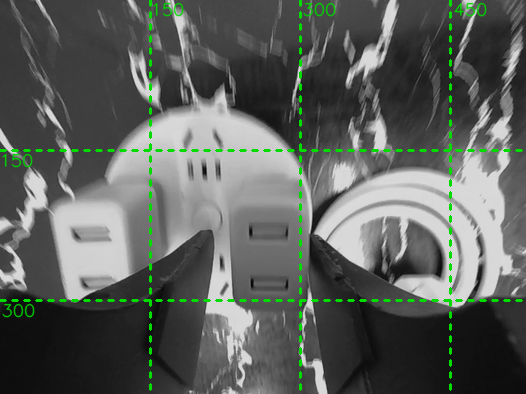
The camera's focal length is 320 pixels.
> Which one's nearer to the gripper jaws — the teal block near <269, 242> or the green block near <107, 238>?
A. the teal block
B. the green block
A. the teal block
